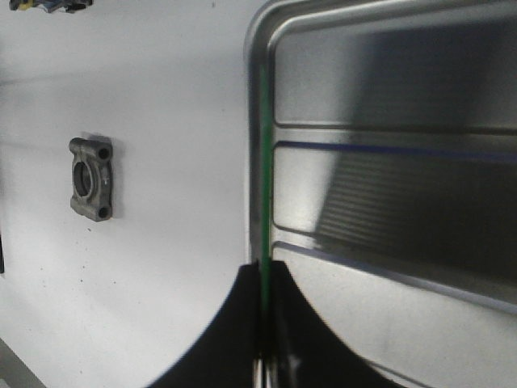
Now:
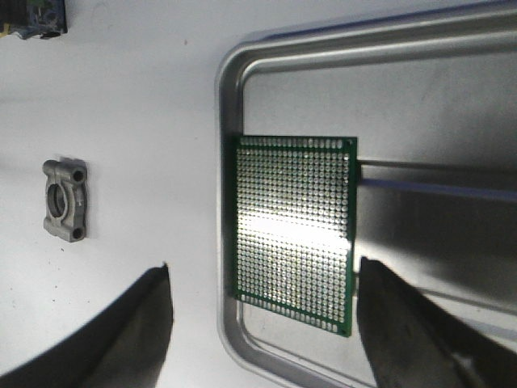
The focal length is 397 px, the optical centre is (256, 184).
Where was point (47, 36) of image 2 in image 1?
[72, 9]
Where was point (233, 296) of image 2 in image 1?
hidden
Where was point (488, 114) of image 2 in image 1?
out of view
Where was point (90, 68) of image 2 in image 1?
[115, 40]
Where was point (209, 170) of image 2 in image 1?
[237, 143]
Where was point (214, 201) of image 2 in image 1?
[242, 177]
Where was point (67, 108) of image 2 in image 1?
[92, 84]
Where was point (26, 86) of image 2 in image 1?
[52, 64]
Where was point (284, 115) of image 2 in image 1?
[321, 79]
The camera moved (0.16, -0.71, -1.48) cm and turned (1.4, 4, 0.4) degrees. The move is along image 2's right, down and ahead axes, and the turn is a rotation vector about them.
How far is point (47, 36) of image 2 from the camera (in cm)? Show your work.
Same point in image 1: (72, 9)
Lens distortion: small
Corrected for the turn = (72, 9) rotated by (-1.4, -4, -0.4) degrees = (38, 16)
Shift in y = 16 - 36 = -20 px
Pixels from centre = 16 - 184 = -168 px
Depth = (focal length · move down - pixels from centre · move ahead) / shift = (397 · (-0.71) - (-168) · (-1.48)) / (-20) = (-281.87 - 248.64) / (-20) = -530.51 / (-20) = 26.5 cm
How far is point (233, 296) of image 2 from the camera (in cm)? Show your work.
Same point in image 1: hidden, so can't triangulate
Depth ≈ 19.3 cm
